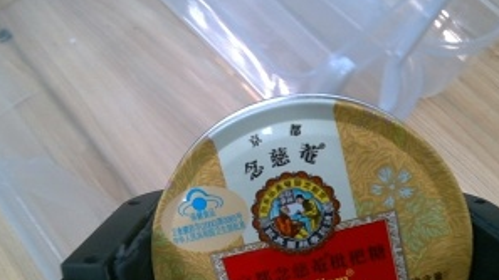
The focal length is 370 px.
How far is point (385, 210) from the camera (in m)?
0.07
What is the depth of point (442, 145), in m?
0.27
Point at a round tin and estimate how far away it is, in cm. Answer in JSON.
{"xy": [311, 238], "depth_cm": 6.7}
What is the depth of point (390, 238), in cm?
6.7
